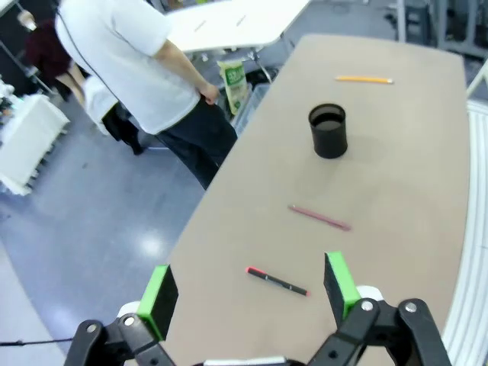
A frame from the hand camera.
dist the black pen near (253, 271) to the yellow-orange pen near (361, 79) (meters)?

0.613 meters

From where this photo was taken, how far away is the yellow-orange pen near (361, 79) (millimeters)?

723 millimeters

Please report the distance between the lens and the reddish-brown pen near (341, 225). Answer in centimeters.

53.2 centimeters

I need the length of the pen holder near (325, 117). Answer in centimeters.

12.4 centimeters

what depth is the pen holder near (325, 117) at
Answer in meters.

0.606 meters

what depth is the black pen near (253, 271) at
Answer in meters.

0.538 meters

